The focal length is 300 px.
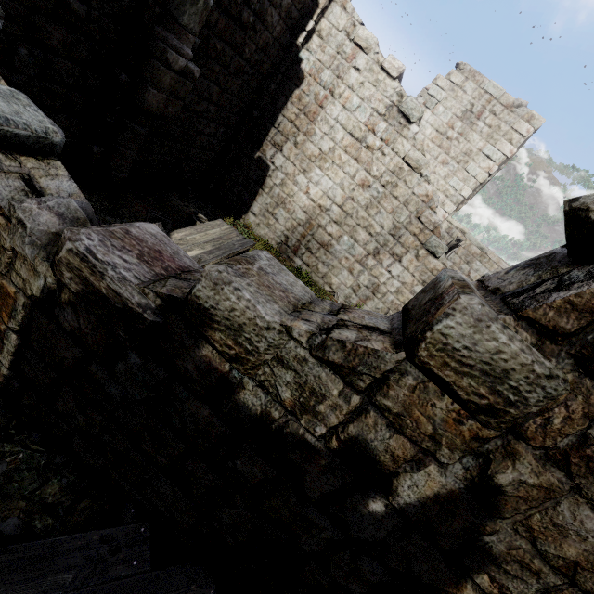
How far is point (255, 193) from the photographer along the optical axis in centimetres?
1125

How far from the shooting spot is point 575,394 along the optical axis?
1484 millimetres

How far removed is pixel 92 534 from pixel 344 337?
2.79 m

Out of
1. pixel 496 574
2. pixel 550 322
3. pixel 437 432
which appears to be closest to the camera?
pixel 550 322

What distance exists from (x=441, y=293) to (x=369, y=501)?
1492 millimetres

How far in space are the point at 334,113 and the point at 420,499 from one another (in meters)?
10.7

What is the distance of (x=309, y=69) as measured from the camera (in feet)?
31.6

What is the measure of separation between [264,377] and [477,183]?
14.5 metres

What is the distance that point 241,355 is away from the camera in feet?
6.39

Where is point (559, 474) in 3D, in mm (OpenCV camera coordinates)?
(1429, 968, 1618)

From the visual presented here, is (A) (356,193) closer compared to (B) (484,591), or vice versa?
(B) (484,591)

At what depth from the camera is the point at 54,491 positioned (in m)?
2.75

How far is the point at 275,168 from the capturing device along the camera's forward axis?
35.3 feet

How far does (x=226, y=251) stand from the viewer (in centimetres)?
694

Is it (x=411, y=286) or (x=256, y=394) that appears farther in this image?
(x=411, y=286)

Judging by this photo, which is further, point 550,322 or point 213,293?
point 213,293

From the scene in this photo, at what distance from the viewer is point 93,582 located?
7.64ft

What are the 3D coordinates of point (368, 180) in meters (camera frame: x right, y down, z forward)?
(2.38, -3.90, 9.94)

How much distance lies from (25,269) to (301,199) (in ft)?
30.5

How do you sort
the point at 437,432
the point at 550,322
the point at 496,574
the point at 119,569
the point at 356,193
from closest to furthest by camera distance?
the point at 550,322 → the point at 437,432 → the point at 496,574 → the point at 119,569 → the point at 356,193

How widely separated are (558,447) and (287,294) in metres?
1.79

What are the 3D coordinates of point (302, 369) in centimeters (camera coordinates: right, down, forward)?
(3, 47, 190)

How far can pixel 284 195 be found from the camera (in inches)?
430
